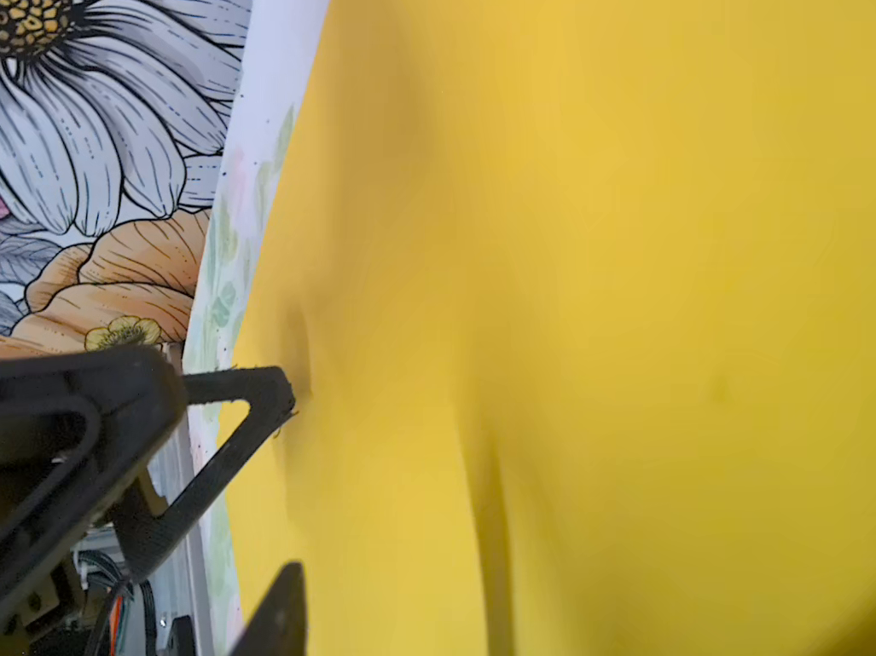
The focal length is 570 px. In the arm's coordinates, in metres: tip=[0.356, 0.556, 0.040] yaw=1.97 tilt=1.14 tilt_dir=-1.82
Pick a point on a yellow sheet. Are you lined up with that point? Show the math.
Yellow sheet: at (745, 308)
Where the gripper would land, going straight down: (512, 559)
Error right in the image ≈ 0.048 m
Error up in the image ≈ 0.042 m
Image right, in the arm's axes = (cos(yaw), sin(yaw)) = (cos(1.97), sin(1.97)) = (-0.389, 0.921)
Image up, in the arm's axes = (-sin(yaw), cos(yaw)) = (-0.921, -0.389)
Move = error right × image right + error up × image up = 0.048 × (-0.389, 0.921) + 0.042 × (-0.921, -0.389) = (-0.057, 0.028) m
Target = tip + move = (0.356, 0.556) + (-0.057, 0.028) = (0.299, 0.584) m
Distance to move = √((-0.057)² + 0.028²) = 0.064 m
Lined up (within 0.02 m)? 0.064 ≥ 0.02, so no
